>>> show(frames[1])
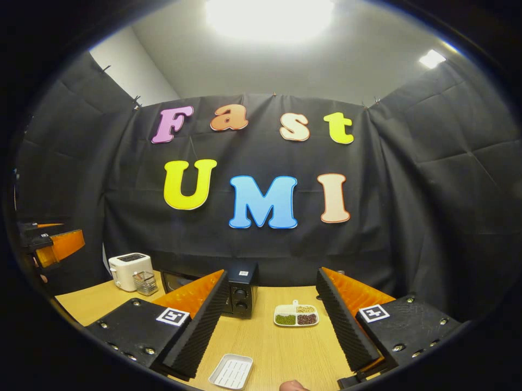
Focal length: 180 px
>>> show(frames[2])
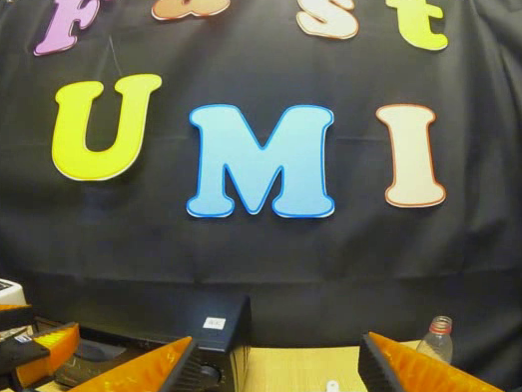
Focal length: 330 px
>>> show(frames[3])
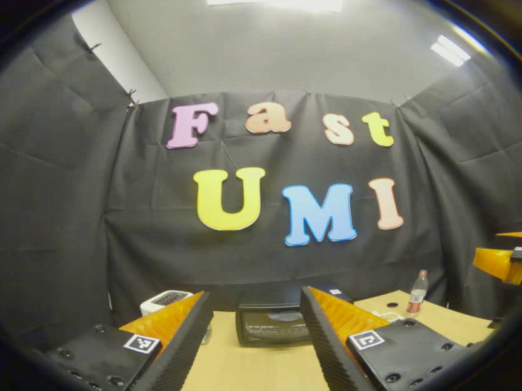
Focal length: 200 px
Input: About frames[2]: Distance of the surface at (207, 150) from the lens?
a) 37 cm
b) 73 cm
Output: b) 73 cm
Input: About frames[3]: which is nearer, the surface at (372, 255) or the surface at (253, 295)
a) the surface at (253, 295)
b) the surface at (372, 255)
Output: a) the surface at (253, 295)
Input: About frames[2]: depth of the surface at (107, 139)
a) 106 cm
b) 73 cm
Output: b) 73 cm
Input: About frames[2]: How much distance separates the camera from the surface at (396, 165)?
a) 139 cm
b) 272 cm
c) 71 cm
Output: c) 71 cm
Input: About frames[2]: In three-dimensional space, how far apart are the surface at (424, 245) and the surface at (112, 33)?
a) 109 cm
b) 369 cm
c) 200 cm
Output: a) 109 cm
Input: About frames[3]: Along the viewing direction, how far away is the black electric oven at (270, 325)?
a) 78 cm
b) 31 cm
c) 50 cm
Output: c) 50 cm
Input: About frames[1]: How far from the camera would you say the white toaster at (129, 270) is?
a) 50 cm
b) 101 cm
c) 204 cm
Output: a) 50 cm
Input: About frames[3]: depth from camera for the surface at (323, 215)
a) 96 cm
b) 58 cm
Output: a) 96 cm
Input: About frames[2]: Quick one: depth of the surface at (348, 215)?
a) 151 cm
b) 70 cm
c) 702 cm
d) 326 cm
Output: b) 70 cm
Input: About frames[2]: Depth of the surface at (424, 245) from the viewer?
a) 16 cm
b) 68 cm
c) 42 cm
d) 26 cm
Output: b) 68 cm
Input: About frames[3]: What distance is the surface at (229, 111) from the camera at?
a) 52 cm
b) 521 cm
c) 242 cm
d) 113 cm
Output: d) 113 cm
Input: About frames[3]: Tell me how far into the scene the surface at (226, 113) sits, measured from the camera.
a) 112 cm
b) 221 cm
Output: a) 112 cm
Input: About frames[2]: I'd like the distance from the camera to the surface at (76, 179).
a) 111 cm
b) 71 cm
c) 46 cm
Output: b) 71 cm
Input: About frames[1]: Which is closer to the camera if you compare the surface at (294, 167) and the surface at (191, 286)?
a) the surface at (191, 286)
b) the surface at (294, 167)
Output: a) the surface at (191, 286)
